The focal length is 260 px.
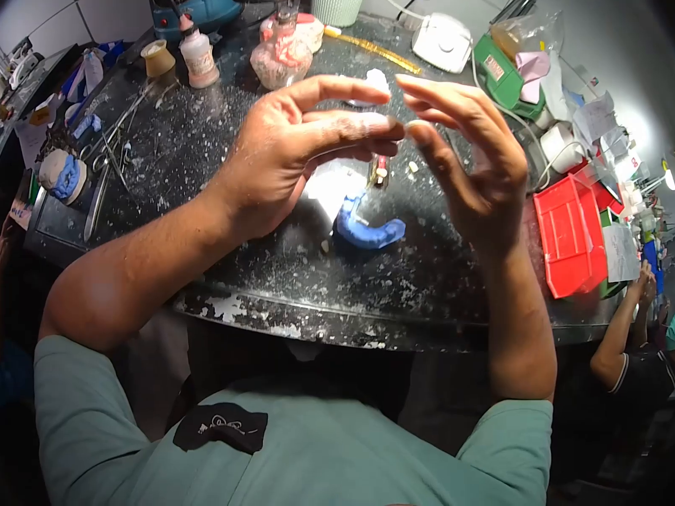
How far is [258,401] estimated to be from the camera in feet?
0.988

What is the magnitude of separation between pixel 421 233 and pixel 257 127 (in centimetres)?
19.9

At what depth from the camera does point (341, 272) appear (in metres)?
0.247

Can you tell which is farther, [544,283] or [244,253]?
[544,283]

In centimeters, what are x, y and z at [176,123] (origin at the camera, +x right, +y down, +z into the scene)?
(-19.6, -16.0, 24.4)

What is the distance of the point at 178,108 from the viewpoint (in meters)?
0.248

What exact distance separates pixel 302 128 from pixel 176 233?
106 millimetres

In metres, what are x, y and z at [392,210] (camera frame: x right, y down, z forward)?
(0.059, -0.046, 0.273)

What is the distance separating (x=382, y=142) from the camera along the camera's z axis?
0.553 ft

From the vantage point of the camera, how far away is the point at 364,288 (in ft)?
0.814

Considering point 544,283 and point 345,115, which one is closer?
point 345,115

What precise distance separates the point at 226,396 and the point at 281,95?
36.1 cm

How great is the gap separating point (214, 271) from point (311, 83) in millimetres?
182

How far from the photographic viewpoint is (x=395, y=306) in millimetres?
250

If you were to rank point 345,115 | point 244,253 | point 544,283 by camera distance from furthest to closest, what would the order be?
point 544,283 → point 244,253 → point 345,115

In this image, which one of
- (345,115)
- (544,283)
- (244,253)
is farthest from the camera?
(544,283)

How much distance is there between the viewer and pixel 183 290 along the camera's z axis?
215mm

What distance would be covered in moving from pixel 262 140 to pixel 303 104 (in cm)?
4.7

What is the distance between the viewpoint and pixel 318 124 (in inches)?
5.55

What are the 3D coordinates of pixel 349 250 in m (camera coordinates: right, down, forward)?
(0.012, -0.002, 0.253)

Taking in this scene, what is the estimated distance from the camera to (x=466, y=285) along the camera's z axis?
0.270 metres

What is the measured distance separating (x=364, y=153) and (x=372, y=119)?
0.108ft
